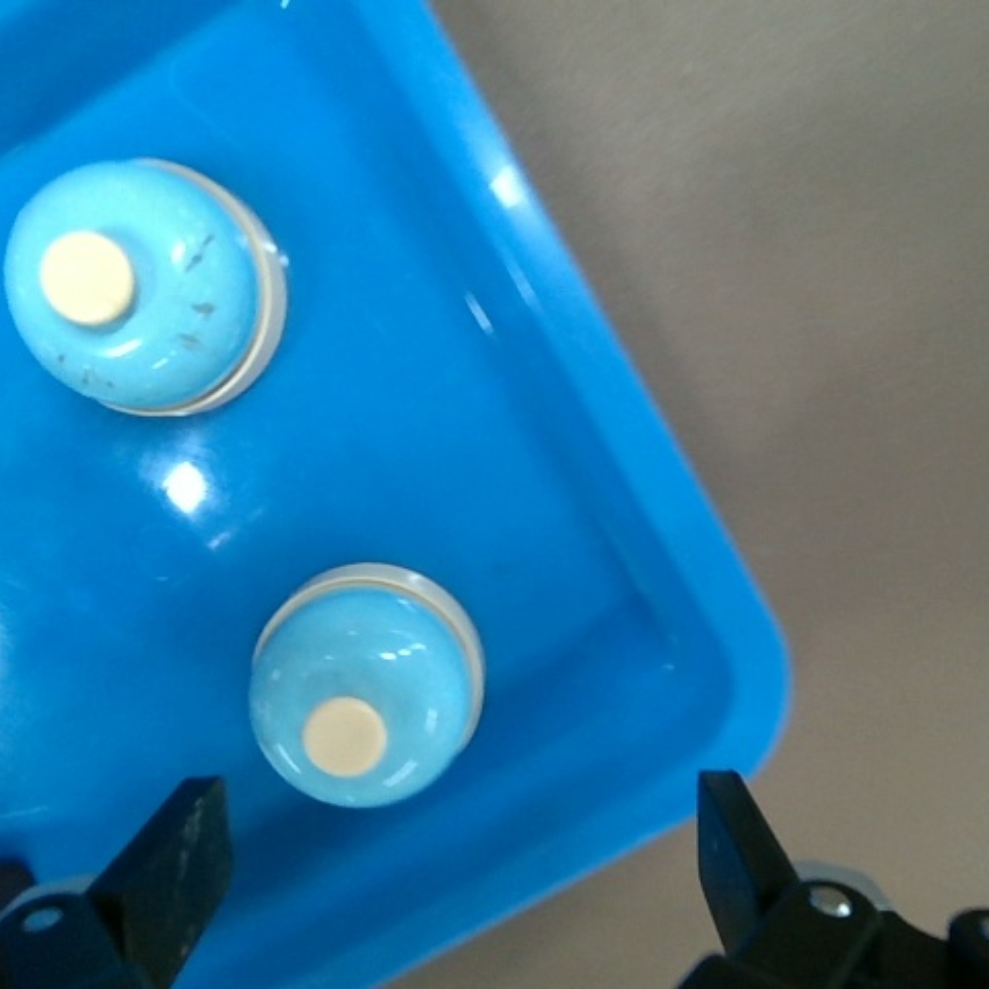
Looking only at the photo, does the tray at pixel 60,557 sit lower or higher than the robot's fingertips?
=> higher
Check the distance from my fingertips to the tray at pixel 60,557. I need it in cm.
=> 14.0 centimetres
